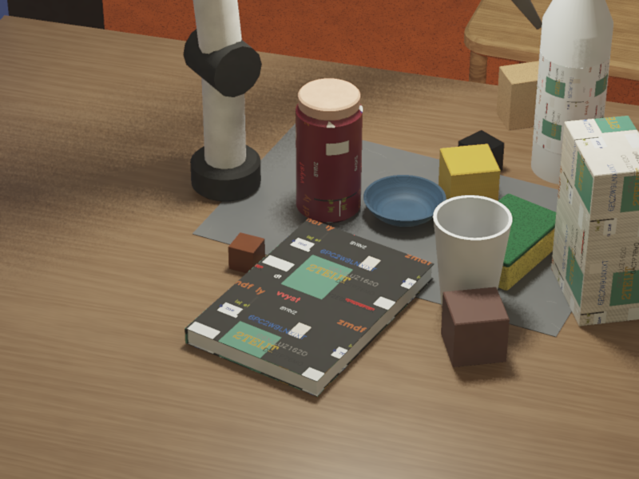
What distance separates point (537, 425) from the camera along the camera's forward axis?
5.802 ft

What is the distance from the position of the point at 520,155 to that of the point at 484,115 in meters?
0.094

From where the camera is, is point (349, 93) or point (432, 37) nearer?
point (349, 93)

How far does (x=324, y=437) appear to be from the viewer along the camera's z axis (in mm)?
1754

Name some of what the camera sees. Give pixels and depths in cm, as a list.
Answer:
- bowl (403,199): 206.9 cm
- cube (469,172): 202.4 cm

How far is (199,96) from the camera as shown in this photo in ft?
7.410

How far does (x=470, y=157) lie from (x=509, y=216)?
19.7 centimetres

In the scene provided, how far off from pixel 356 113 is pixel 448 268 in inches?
8.42

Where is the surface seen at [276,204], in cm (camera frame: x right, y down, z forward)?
(-4.7, -3.8, 206.9)

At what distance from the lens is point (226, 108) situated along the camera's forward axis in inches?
79.52

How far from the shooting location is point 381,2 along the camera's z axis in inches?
159.14

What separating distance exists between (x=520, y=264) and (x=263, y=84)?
489 millimetres

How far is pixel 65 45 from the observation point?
7.748 feet

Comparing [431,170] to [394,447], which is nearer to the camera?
[394,447]

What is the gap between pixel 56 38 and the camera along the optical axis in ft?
7.791

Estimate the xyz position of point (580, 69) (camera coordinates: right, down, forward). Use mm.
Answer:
(279, -182, 2018)

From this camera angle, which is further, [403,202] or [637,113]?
[637,113]

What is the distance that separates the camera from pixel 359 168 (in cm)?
201.8
